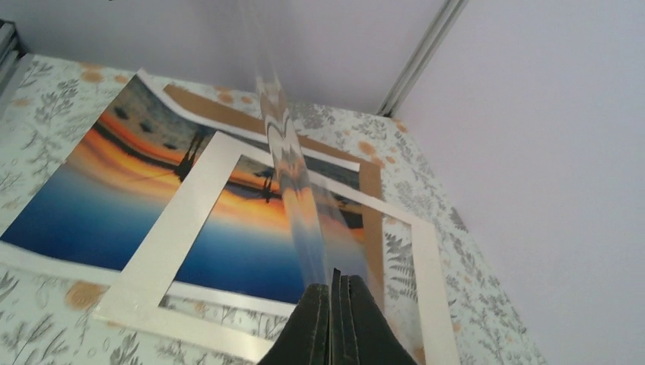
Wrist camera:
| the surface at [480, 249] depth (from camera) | 59 cm |
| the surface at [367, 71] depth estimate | 73 cm |
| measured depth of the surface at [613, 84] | 42 cm |
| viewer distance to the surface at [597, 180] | 43 cm |
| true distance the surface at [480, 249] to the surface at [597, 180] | 22 cm |
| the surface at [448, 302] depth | 48 cm |
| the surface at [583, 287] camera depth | 44 cm |
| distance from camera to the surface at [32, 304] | 29 cm |
